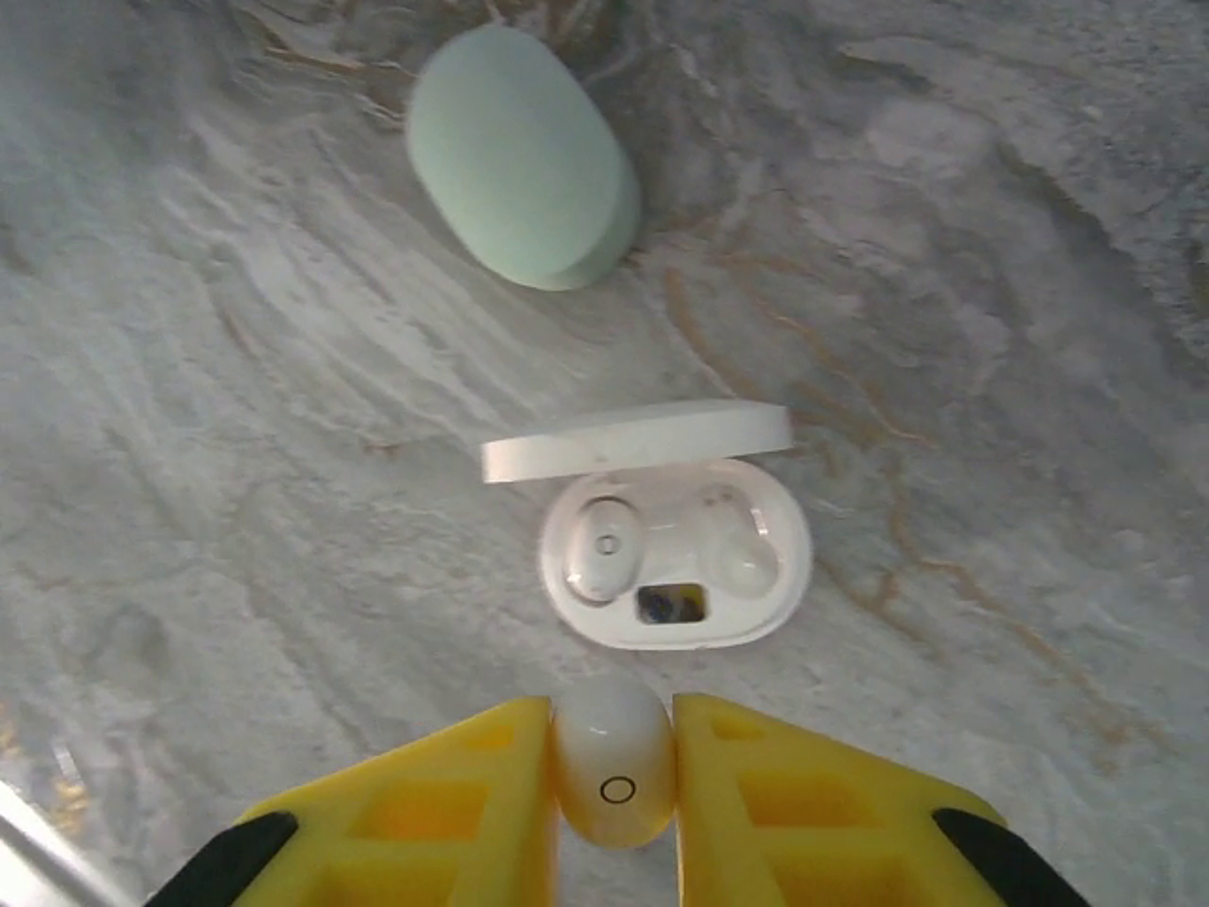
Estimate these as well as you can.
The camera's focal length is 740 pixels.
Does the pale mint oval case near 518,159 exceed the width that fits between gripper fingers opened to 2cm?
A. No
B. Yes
B. Yes

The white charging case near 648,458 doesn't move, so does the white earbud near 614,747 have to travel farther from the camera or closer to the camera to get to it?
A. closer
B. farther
B. farther

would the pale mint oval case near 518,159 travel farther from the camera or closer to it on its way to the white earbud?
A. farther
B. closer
B. closer

